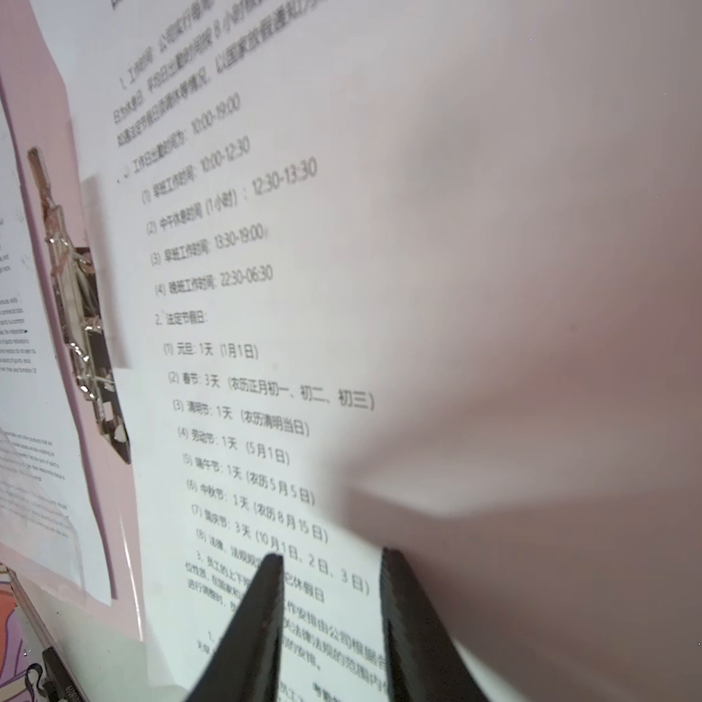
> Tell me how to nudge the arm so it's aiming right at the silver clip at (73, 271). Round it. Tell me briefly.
Roughly 4 inches left and 2 inches up.
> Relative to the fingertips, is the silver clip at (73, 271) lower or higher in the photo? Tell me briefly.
The silver clip at (73, 271) is higher in the photo.
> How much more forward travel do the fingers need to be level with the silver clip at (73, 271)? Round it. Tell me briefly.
Approx. 4 inches.
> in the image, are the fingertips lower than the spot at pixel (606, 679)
No.
